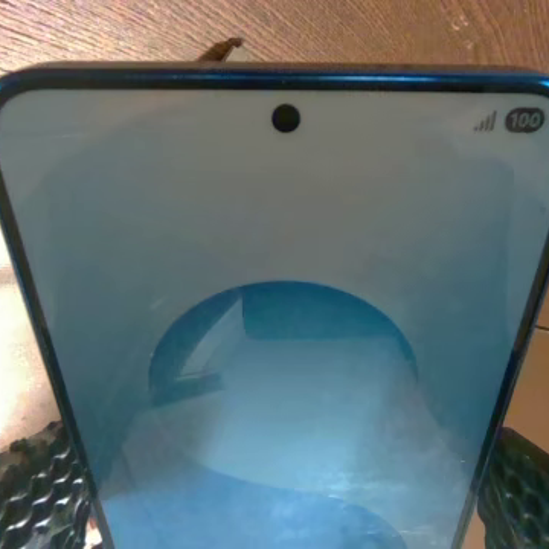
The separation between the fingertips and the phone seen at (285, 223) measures 50 millimetres.
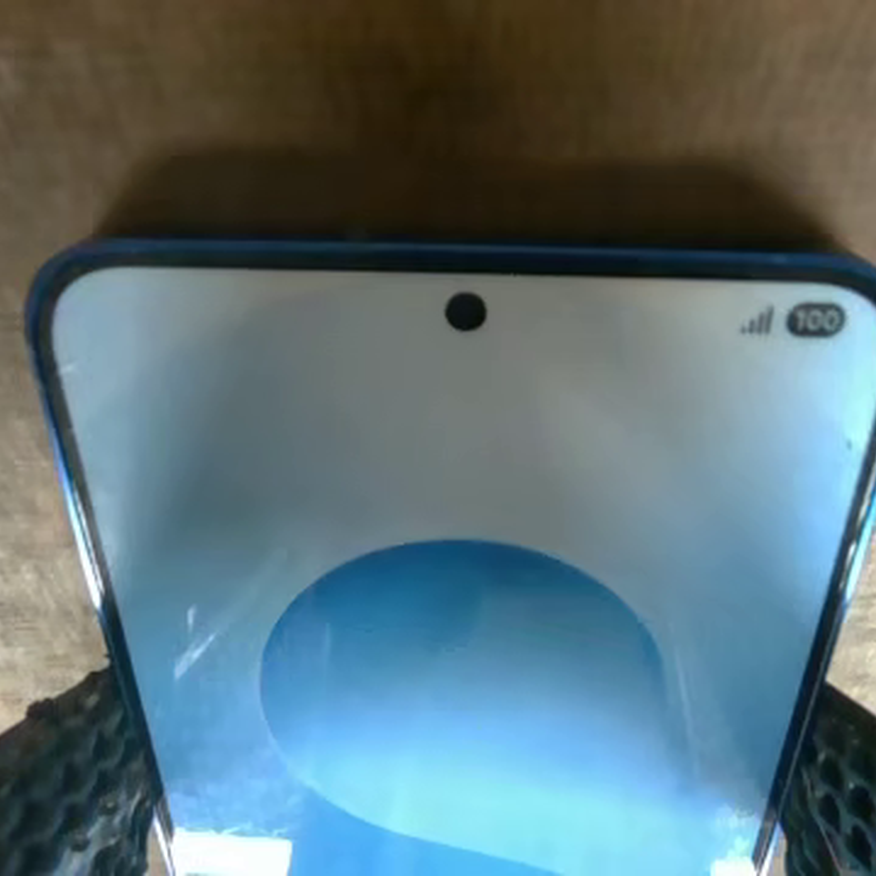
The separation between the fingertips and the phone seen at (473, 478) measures 40 millimetres.
